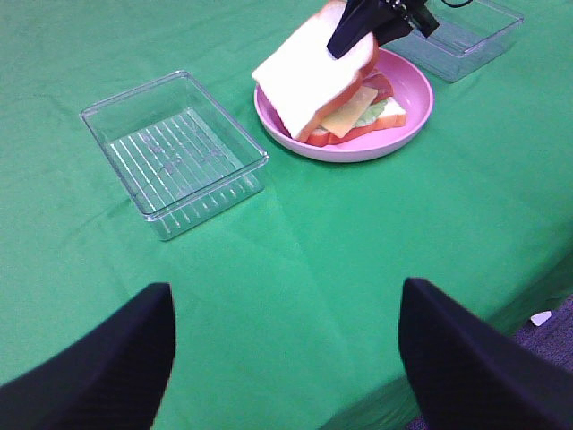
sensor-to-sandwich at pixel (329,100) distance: 460mm
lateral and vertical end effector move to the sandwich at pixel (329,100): right by 51mm; up by 2mm
